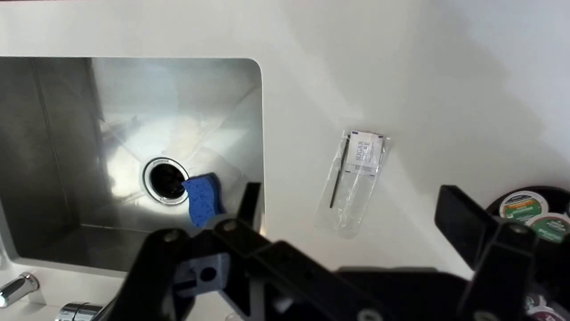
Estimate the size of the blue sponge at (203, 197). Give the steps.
Real size ~ 10.0 cm
Edge pixels: (198, 176), (209, 218)
Apparent size = sqrt((209 - 198)**2 + (218 - 176)**2) = 43 px
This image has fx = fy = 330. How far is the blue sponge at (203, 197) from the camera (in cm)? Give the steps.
Depth = focal length * real size / apparent size = 330 * 10.0 / 43 = 76.7 cm
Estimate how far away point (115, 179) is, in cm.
79.0
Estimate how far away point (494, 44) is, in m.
0.394
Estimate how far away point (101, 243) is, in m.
0.781
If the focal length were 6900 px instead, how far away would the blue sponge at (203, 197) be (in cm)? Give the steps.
Depth = focal length * real size / apparent size = 6900 * 10.0 / 43 = 1604.7 cm
